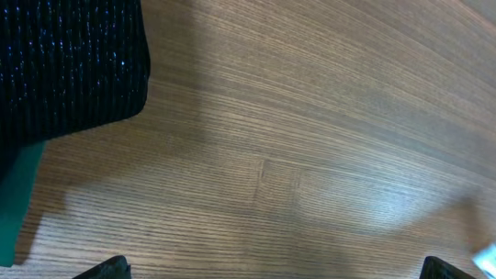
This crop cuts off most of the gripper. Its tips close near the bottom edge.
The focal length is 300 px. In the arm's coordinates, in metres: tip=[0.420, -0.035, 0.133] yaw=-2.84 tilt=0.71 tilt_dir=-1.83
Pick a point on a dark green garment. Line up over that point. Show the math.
Dark green garment: at (2, 220)
Spot straight below the gripper: (196, 232)
Offset right in the image ≈ -0.112 m
Offset up in the image ≈ 0.012 m
Image right, in the arm's axes = (cos(yaw), sin(yaw)) = (cos(-2.84), sin(-2.84)) = (-0.955, -0.297)
Image up, in the arm's axes = (-sin(yaw), cos(yaw)) = (0.297, -0.955)
Move = offset right × image right + offset up × image up = -0.112 × (-0.955, -0.297) + 0.012 × (0.297, -0.955) = (0.111, 0.022) m
Target = tip + move = (0.420, -0.035) + (0.111, 0.022) = (0.531, -0.013) m
Distance to move = √(0.111² + 0.022²) = 0.113 m
Lined up already (within 0.02 m)? 0.113 ≥ 0.02, so no
